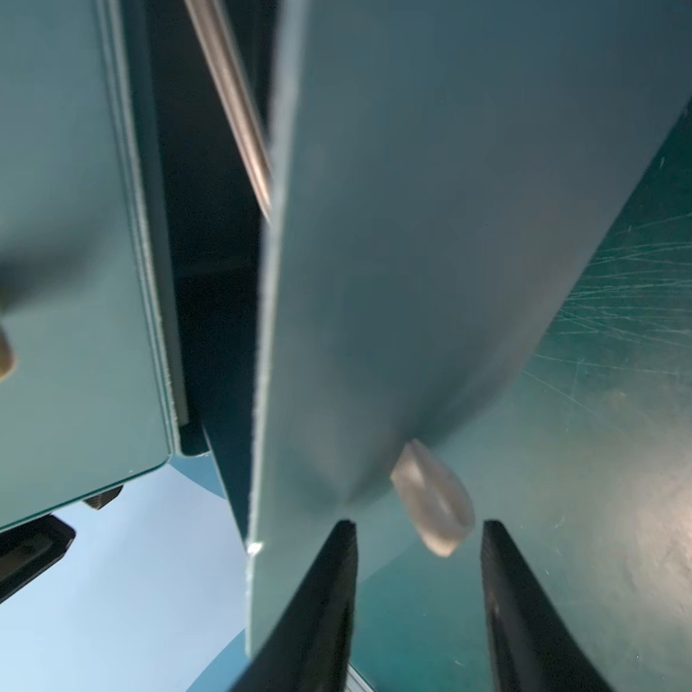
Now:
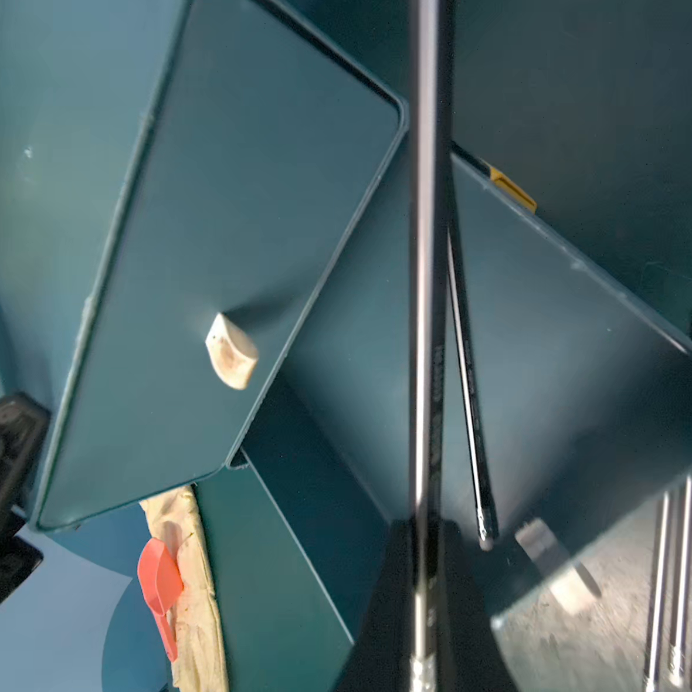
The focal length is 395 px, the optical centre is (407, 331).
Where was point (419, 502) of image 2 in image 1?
moved
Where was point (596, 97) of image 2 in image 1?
out of view
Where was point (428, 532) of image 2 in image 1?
moved
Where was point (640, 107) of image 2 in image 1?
out of view
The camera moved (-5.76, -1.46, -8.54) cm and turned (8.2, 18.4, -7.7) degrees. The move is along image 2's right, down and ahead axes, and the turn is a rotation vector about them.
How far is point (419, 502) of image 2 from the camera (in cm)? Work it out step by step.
Same point in image 1: it moved, so can't triangulate
Depth by eye ≈ 9.4 cm
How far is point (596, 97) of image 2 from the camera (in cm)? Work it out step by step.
Same point in image 1: out of view, so can't triangulate
Depth by eye ≈ 24.1 cm
